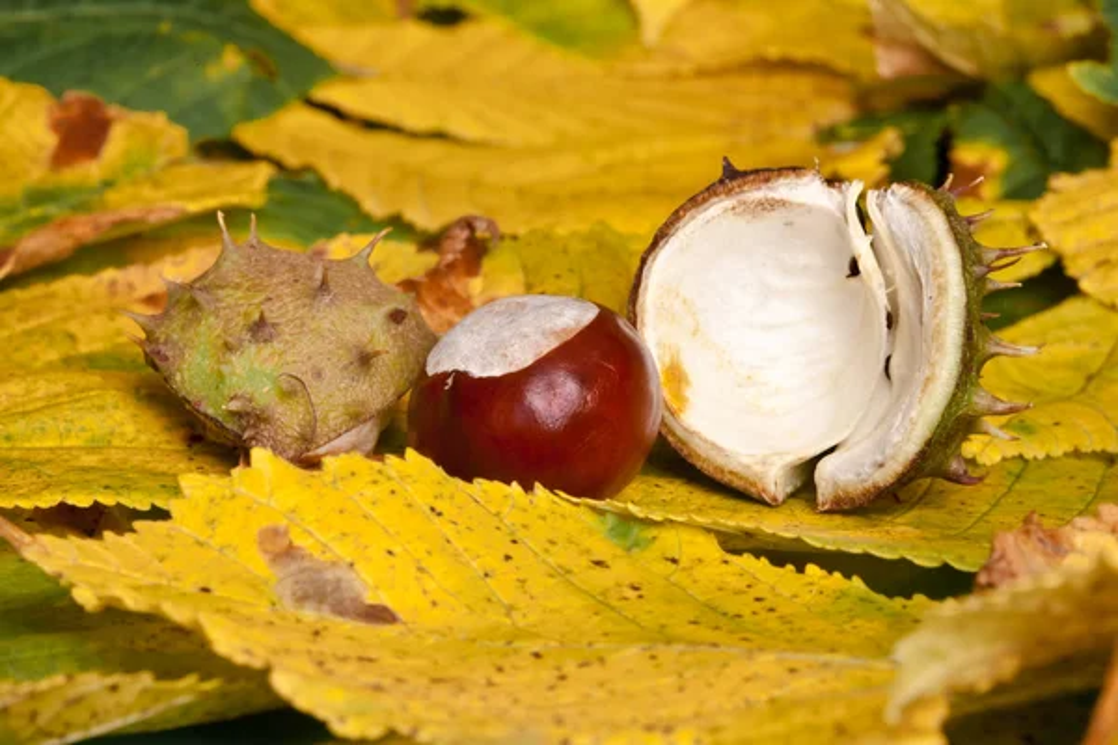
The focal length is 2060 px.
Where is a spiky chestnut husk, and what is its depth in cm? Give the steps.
Location: (820, 334)
Opposite edges: (634, 285), (1025, 405)
Size in pixels = √((1025 - 634)² + (405 - 285)²) = 409 px
Real size ≈ 5.6 cm
Depth = focal length × real size / size in pixels = 2060 × 5.6 / 409 = 28.2 cm
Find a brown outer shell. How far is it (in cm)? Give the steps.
Location: (964, 386)
Opposite edges: (651, 241), (975, 419)
Size in pixels = √((975 - 651)² + (419 - 241)²) = 370 px
Real size ≈ 4.6 cm
Depth = focal length × real size / size in pixels = 2060 × 4.6 / 370 = 25.6 cm
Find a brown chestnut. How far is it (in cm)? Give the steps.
Location: (539, 397)
Opposite edges: (412, 393), (662, 399)
Size in pixels = √((662 - 412)² + (399 - 393)²) = 250 px
Real size ≈ 3.2 cm
Depth = focal length × real size / size in pixels = 2060 × 3.2 / 250 = 26.4 cm
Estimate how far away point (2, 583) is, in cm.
25.7
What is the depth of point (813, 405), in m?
0.282
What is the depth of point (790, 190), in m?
0.276
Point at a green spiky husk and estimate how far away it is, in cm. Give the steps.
Location: (969, 367)
Opposite edges: (932, 475), (954, 200)
Size in pixels = √((954 - 932)² + (475 - 200)²) = 276 px
Real size ≈ 3.4 cm
Depth = focal length × real size / size in pixels = 2060 × 3.4 / 276 = 25.4 cm
